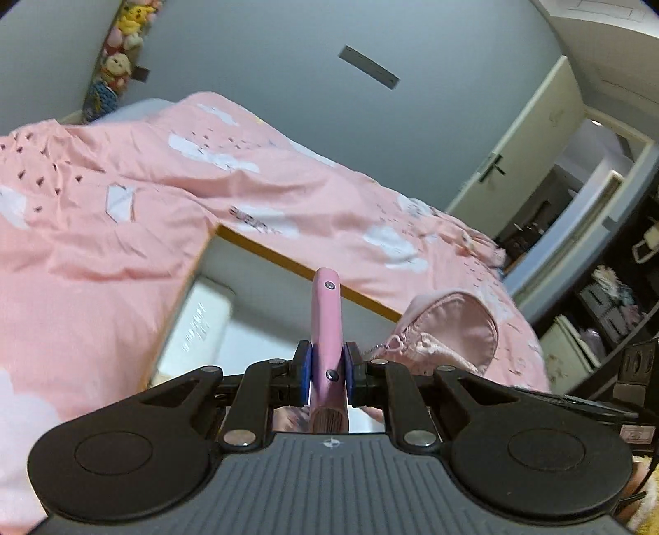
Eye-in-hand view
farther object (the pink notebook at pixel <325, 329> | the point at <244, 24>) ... the point at <244, 24>
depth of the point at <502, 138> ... 1.86 m
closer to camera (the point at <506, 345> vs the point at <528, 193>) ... the point at <506, 345>
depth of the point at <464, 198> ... 2.01 m
